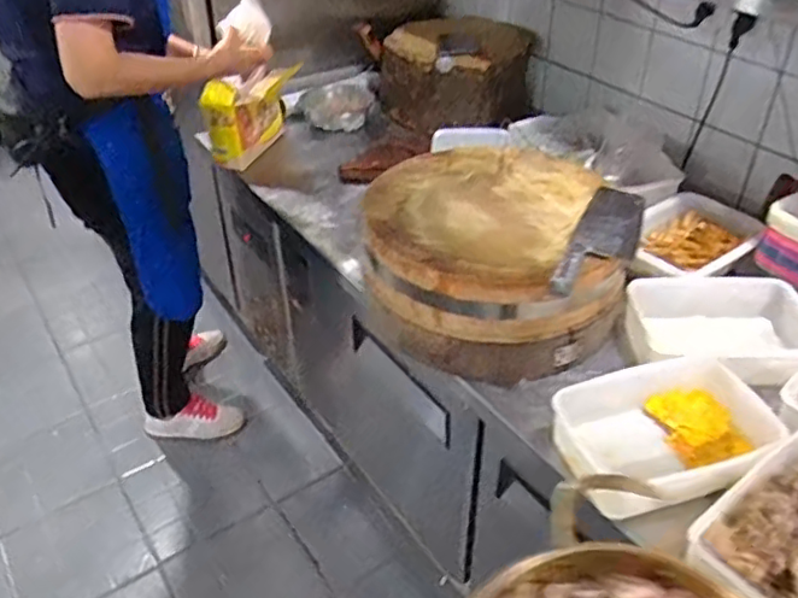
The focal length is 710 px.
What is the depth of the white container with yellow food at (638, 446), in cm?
93.4
